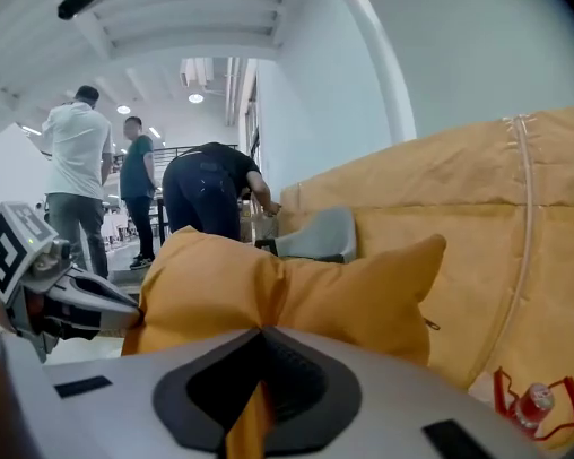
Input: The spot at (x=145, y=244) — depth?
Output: 1.54 metres
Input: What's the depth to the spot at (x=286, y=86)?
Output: 1.53 metres
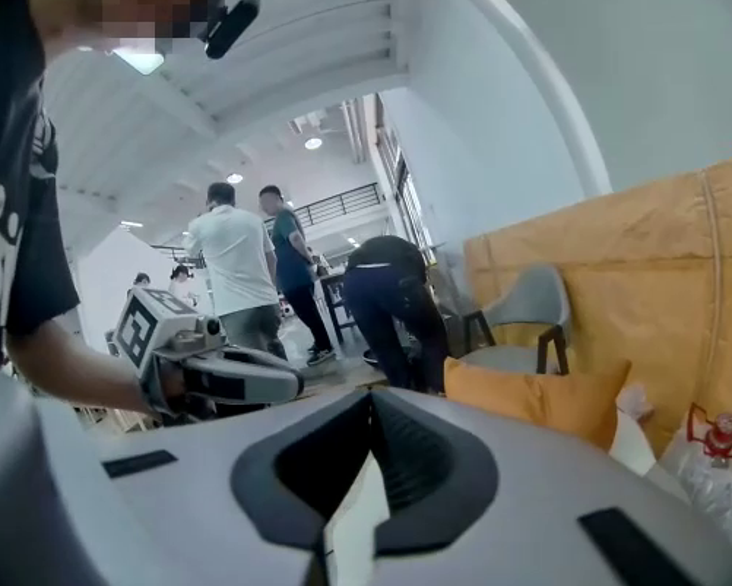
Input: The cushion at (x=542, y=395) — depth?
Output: 0.33 metres
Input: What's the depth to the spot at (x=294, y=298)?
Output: 2.11 metres
